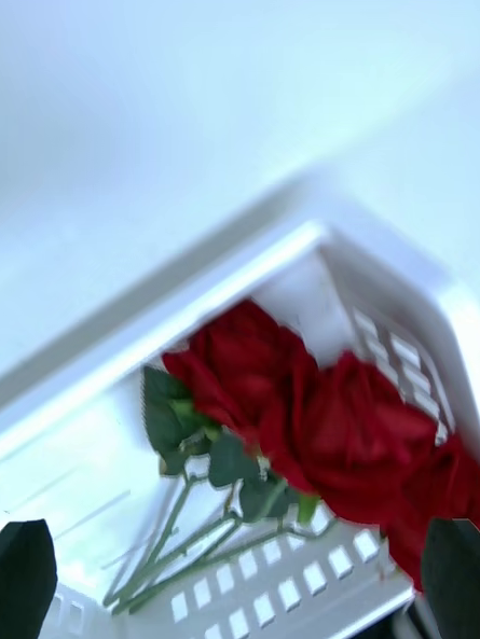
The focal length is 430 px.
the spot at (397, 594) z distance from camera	31.4cm
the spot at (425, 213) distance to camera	29.2cm
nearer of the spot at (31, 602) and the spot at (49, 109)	the spot at (31, 602)
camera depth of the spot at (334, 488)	20.6cm
